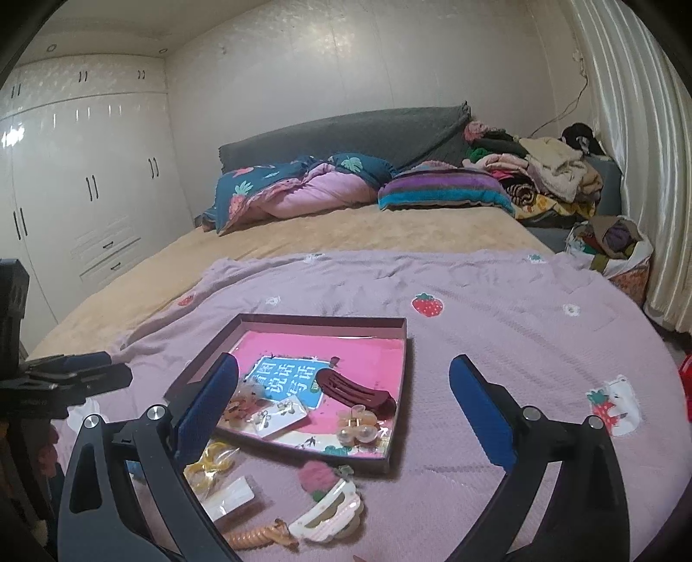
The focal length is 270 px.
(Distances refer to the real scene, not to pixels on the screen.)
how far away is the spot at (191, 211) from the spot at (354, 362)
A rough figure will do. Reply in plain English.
Around 3.0 m.
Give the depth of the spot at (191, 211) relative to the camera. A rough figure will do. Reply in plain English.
2.6 m, roughly.
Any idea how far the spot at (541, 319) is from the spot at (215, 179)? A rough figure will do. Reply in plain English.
About 2.8 m apart.
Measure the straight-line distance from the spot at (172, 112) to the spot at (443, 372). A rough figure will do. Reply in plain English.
Looks like 3.4 m.
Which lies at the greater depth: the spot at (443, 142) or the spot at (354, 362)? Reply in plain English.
The spot at (443, 142) sits farther back.
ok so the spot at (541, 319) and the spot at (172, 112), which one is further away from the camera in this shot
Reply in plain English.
Looks like the spot at (172, 112).
